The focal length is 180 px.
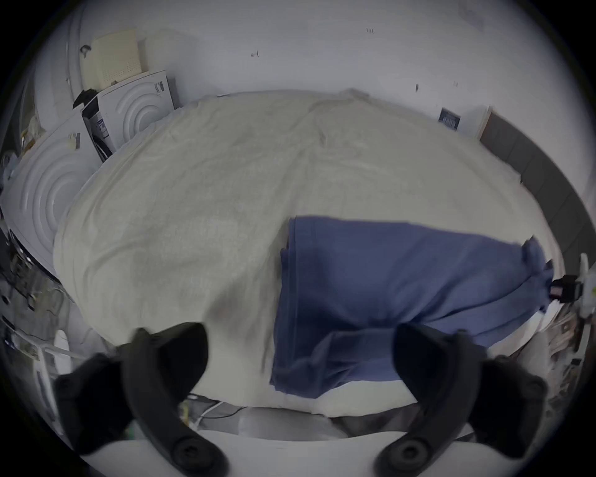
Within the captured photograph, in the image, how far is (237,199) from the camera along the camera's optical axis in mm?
216

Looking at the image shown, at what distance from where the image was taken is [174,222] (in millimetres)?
194

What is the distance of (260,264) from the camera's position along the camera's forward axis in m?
0.17

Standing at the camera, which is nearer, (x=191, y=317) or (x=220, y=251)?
(x=191, y=317)

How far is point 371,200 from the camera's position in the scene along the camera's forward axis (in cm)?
22.7

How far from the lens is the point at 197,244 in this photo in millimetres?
178

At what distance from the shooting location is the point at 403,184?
0.845ft

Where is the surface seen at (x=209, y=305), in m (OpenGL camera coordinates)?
(-0.083, -0.063, -0.145)

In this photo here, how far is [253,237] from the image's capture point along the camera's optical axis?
18.6 cm

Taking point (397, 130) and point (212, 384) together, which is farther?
point (397, 130)

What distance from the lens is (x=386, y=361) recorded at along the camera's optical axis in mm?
108

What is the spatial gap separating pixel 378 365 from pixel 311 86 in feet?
3.92

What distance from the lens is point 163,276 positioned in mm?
155

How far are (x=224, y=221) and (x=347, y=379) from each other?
0.20m

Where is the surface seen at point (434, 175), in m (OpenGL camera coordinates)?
(0.294, 0.136, -0.292)

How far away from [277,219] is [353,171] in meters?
0.15

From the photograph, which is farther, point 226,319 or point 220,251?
point 220,251

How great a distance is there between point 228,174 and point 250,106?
0.46 m

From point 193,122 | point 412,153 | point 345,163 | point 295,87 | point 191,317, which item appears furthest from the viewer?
point 295,87

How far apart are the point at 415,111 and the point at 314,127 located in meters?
0.92

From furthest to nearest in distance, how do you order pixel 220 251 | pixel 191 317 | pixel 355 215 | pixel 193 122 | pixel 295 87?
pixel 295 87
pixel 193 122
pixel 355 215
pixel 220 251
pixel 191 317

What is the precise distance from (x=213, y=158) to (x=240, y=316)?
26.9cm

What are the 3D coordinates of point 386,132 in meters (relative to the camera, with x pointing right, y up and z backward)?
(0.243, 0.296, -0.394)
